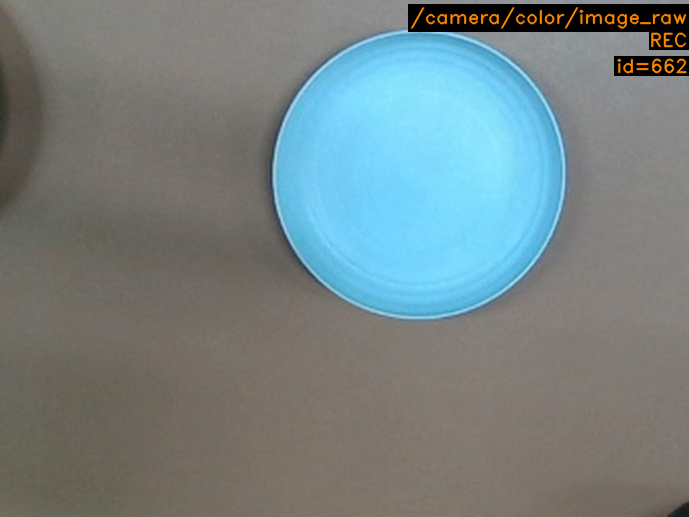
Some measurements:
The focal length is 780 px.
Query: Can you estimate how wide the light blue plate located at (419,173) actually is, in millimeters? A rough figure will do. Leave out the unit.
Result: 205
